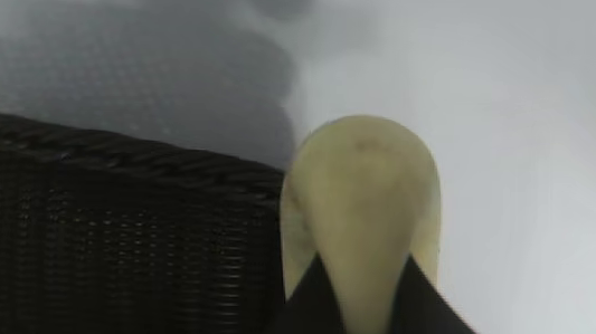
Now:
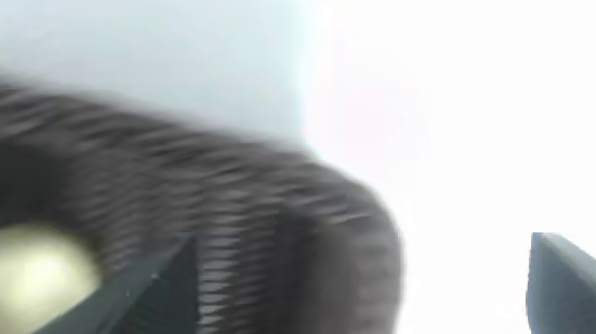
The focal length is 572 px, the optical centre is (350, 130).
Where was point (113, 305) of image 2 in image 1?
on the gripper
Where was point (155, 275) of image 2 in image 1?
on the gripper
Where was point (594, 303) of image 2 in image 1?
on the gripper
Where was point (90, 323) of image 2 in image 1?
on the gripper
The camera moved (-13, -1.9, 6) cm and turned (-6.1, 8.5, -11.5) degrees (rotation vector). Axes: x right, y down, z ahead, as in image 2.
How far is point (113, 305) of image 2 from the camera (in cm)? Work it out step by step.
Match in image 1: it moves with the camera, so can't triangulate
Depth by eye ~ 8.9 cm
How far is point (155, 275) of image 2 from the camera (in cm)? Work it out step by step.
Match in image 1: it moves with the camera, so can't triangulate
Depth by eye ~ 9.9 cm
